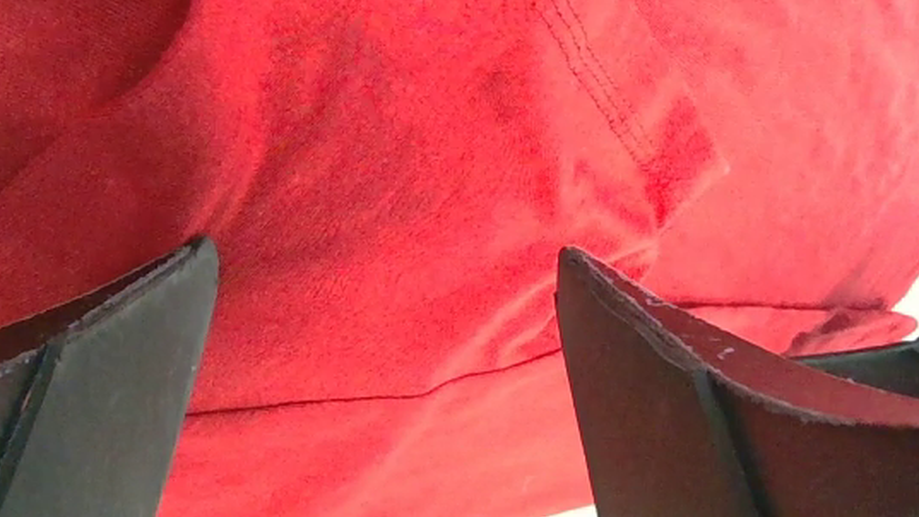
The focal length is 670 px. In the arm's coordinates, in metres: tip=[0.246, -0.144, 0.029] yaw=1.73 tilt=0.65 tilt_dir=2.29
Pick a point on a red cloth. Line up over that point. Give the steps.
Red cloth: at (403, 29)
Spot straight below the gripper: (344, 220)
Error right in the picture ≈ 0.019 m
Error up in the picture ≈ 0.044 m
Picture right, in the arm's axes = (cos(yaw), sin(yaw)) = (cos(1.73), sin(1.73)) = (-0.159, 0.987)
Picture up, in the arm's axes = (-sin(yaw), cos(yaw)) = (-0.987, -0.159)
Move = error right * picture right + error up * picture up = 0.019 * (-0.159, 0.987) + 0.044 * (-0.987, -0.159) = (-0.046, 0.012) m
Goal = tip + move = (0.246, -0.144) + (-0.046, 0.012) = (0.200, -0.132) m
Length of the move = sqrt((-0.046)^2 + 0.012^2) = 0.048 m
Lined up before the move (within 0.02 m)? 0.048 >= 0.02, so no
